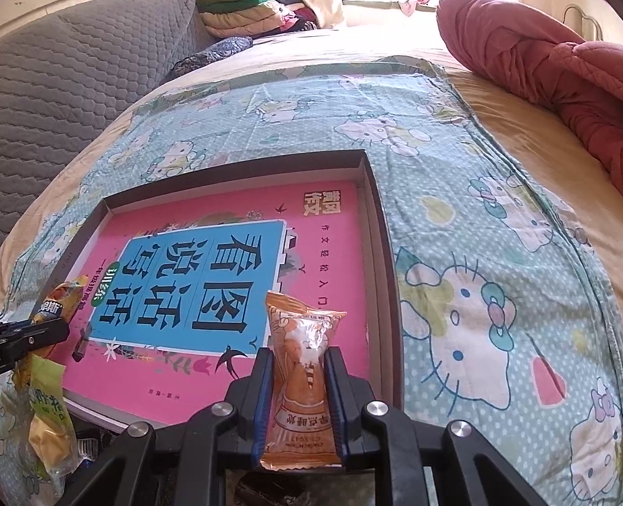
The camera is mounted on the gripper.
Relative to the camera, is point (385, 297) nearer than point (111, 335)? (Y/N)
Y
Report the depth value at point (368, 154).
27.7 centimetres
Point (255, 502) — depth?
8.3 centimetres
What depth would a depth sensor at the camera report for point (390, 170)?
25.5 centimetres
Point (481, 301) — depth?
15.8 centimetres
I'd like the distance from the camera to point (293, 131).
33.0 centimetres
How far do you reckon point (368, 154) is from point (293, 131)?
10.9 centimetres
